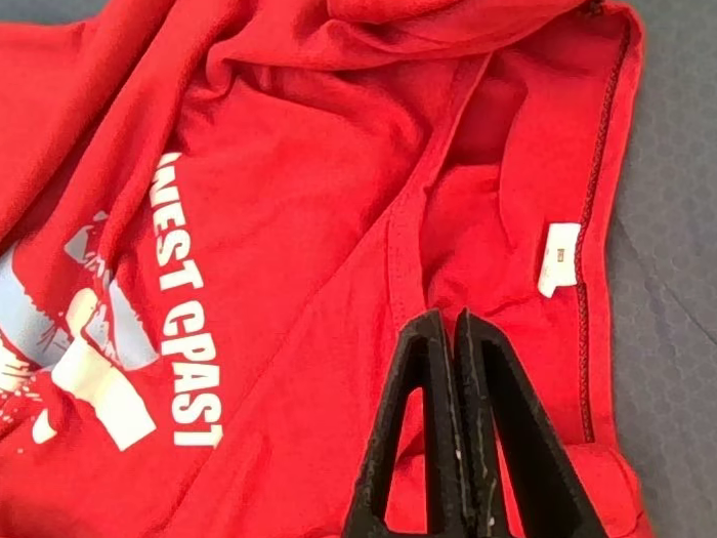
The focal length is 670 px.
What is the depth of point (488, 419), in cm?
10.3
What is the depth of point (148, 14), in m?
0.285
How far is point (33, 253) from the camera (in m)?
0.306
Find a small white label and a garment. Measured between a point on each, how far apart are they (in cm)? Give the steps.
Small white label: pixel (564, 232), depth: about 27.2 cm
Garment: pixel (104, 226), depth: about 31.1 cm
Gap in the image plane: about 20.5 cm
Depth gap = 31.1 - 27.2 = 3.9 cm
Total distance = sqrt(gap in the image plane^2 + depth gap^2) = sqrt(20.5^2 + 3.9^2) = 20.9 cm
